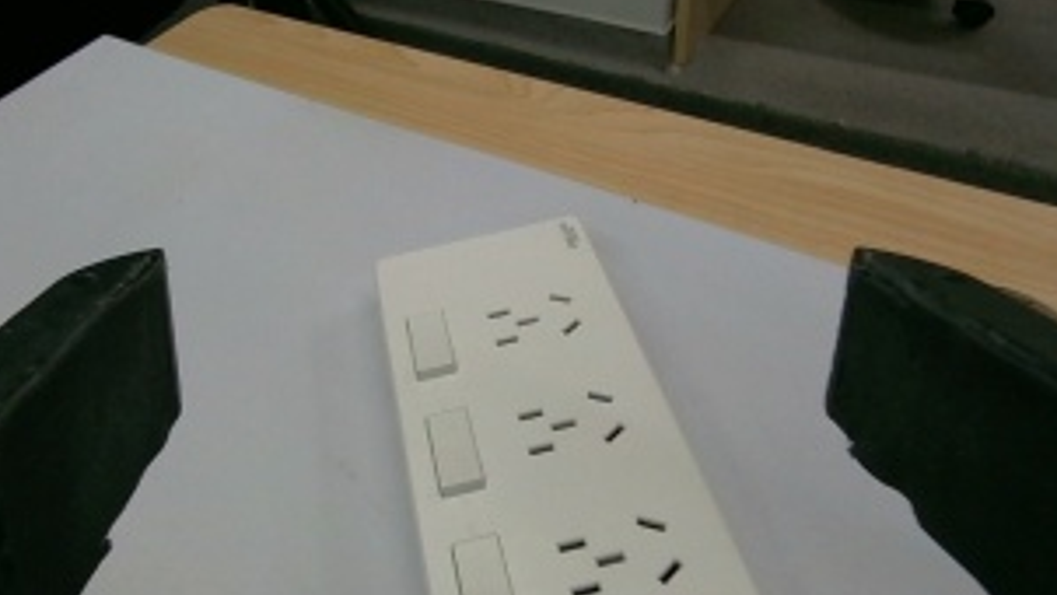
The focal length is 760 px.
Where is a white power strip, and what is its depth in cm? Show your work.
Position in the image: (579, 551)
Endpoints: (412, 480), (681, 432)
Size in the image = √((681 − 412)² + (480 − 432)²) = 273 px
Physical size ≈ 8.3 cm
Distance from the camera = focal length × physical size / size in the image = 760 × 8.3 / 273 = 23.1 cm
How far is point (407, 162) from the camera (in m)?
0.389
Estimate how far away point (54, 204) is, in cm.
40.6
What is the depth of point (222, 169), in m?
0.407
